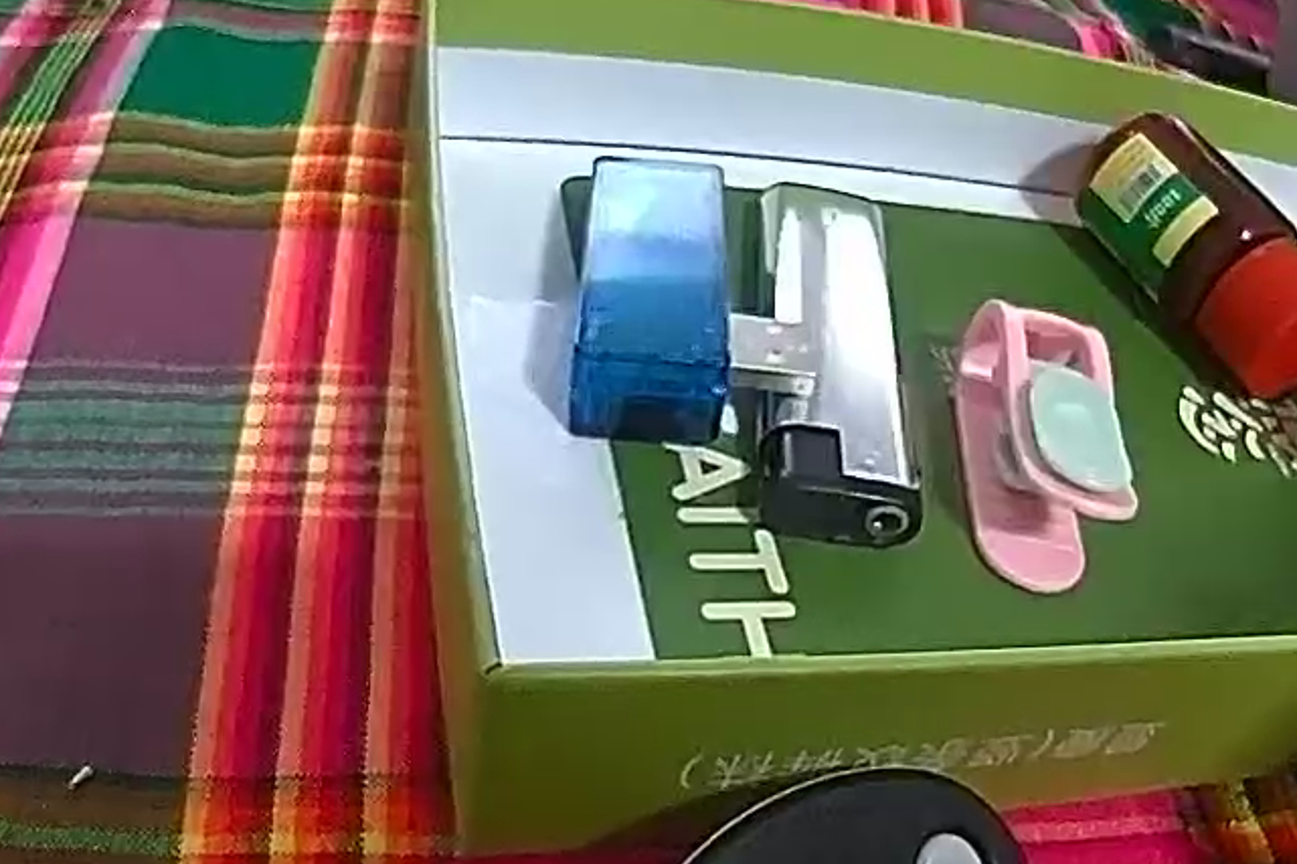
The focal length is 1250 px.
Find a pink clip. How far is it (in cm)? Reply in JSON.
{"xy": [1043, 444], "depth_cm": 16.5}
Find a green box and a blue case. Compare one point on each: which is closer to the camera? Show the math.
Green box: pixel (962, 727), depth: about 13.1 cm
Blue case: pixel (642, 302), depth: about 17.2 cm
Comparison: 13.1 < 17.2
Closer to the camera: green box
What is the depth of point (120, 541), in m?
0.146
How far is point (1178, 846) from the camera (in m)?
0.158
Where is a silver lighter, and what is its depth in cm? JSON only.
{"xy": [830, 363], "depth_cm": 18.2}
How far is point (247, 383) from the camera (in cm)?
16.8
